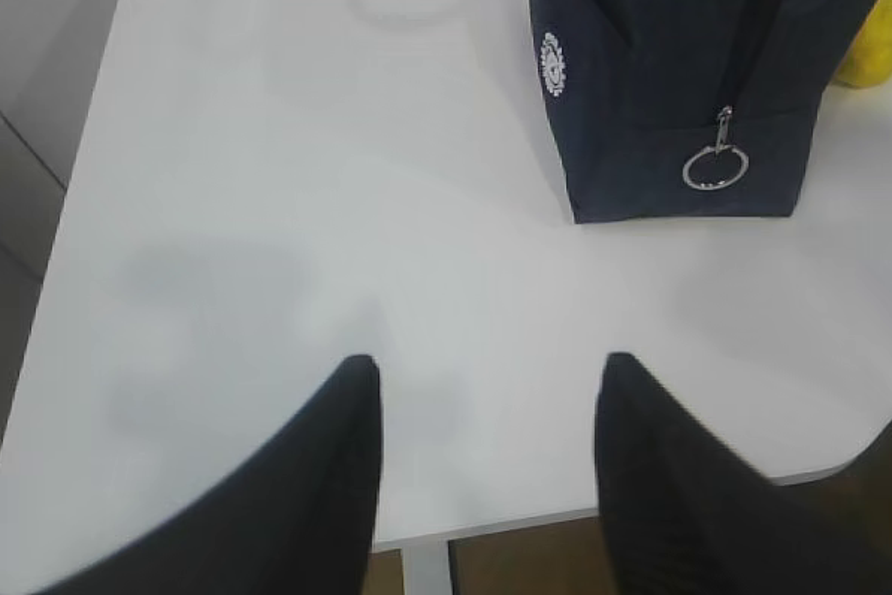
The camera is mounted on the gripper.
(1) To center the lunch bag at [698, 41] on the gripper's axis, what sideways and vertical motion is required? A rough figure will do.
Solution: 9 cm to the right, 3 cm up
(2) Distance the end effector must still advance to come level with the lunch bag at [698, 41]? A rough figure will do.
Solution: 21 cm
